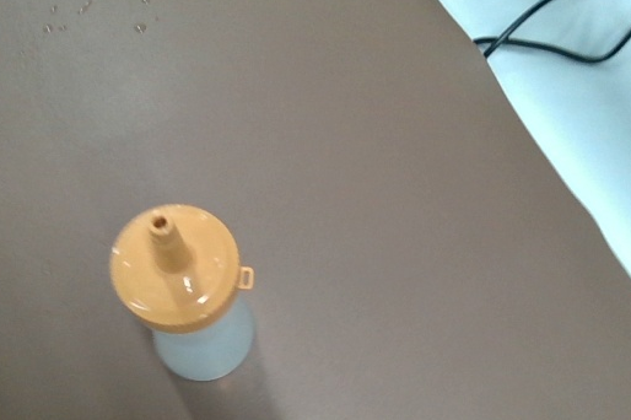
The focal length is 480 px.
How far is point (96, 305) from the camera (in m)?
0.344
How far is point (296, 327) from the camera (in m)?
0.352
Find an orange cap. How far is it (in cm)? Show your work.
Pixel: (178, 274)
Opposite edges: (131, 220), (222, 315)
Size in pixels = sqrt((222 - 131)^2 + (315 - 220)^2) = 132 px
Physical size: about 5.5 cm
Depth = focal length * physical size / size in pixels = 480 * 5.5 / 132 = 20.0 cm
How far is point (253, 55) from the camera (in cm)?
41.8
